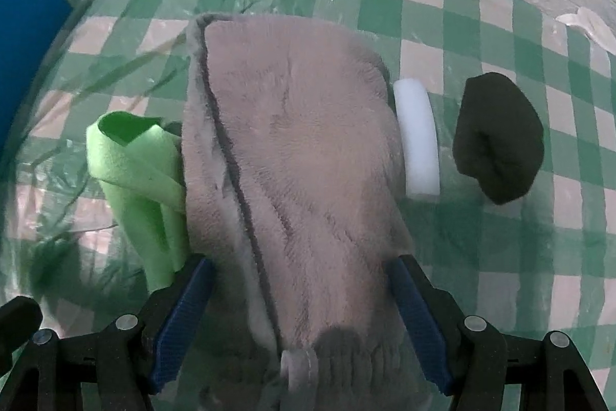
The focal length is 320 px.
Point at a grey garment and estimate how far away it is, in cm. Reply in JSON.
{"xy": [291, 138], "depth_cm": 12.7}
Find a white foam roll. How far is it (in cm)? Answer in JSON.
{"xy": [413, 110], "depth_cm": 16.2}
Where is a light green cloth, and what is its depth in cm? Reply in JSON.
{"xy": [135, 159], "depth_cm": 10.6}
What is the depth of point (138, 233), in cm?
12.9
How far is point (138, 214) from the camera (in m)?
0.127
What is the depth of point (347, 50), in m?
0.145
